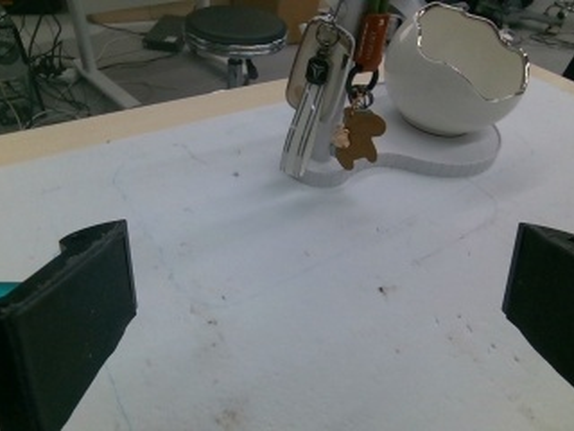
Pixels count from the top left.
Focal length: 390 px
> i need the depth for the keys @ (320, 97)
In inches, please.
11.1in
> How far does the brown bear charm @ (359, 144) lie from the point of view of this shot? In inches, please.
12.2in
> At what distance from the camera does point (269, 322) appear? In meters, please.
0.236m
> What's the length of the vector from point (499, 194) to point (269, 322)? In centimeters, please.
25.4cm
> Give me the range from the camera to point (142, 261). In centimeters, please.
25.7cm
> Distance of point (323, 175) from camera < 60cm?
Yes
